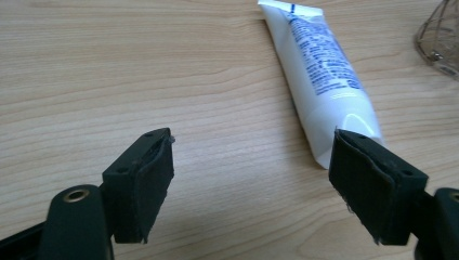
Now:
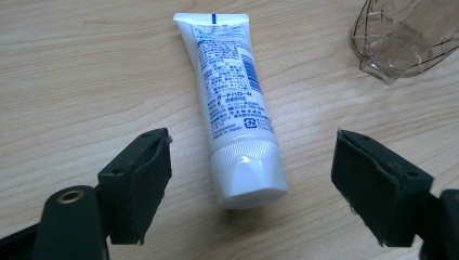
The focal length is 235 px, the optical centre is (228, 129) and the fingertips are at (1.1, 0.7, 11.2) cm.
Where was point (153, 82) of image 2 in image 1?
[236, 54]
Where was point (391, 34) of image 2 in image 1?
out of view
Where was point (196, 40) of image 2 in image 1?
[287, 19]
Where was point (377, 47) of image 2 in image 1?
[448, 49]
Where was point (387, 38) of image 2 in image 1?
[455, 44]
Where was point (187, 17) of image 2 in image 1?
[271, 3]
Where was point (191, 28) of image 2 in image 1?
[279, 10]
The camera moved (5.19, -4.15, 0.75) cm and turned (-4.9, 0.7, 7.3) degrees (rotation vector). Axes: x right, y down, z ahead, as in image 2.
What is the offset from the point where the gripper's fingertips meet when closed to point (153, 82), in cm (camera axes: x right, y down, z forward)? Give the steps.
In image 1: (236, 54)
Lens distortion: small
Corrected for the turn = (236, 54) rotated by (4.9, -0.7, -7.3) degrees = (222, 31)
Disparity in x = 222 - 153 = 69 px
Pixels from centre = 222 - 228 = -6 px
Depth = (focal length * move right - pixels from centre * move ahead) / disparity = (235 * 5.19 - (-6) * 0.75) / 69 = (1219.65 - (-4.5)) / 69 = 1224.15 / 69 = 17.7 cm
Right of the camera = (x - centre x) * depth / focal length = (153 - 228) * 17.7 / 235 = -5.6 cm
Down from the camera = (y - centre y) * depth / focal length = (82 - 129) * 17.7 / 235 = -3.5 cm
From the fingertips = (right, down, depth) - fingertips = (-5.6, -3.5, 17.7) - (1.1, 0.7, 11.2) = (-6.7, -4.2, 6.5) cm
Is that point where the fingertips would close? no
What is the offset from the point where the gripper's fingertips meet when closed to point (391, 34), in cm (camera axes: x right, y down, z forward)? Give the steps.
In image 1: out of view, so can't triangulate
Depth by eye ≈ 15.5 cm
Right of the camera ≈ 10.9 cm
Down from the camera ≈ -6.4 cm
From the fingertips = (right, down, depth) - fingertips = (10.9, -6.4, 15.5) - (1.1, 0.7, 11.2) = (9.8, -7.1, 4.3) cm
Is that point where the fingertips would close? no
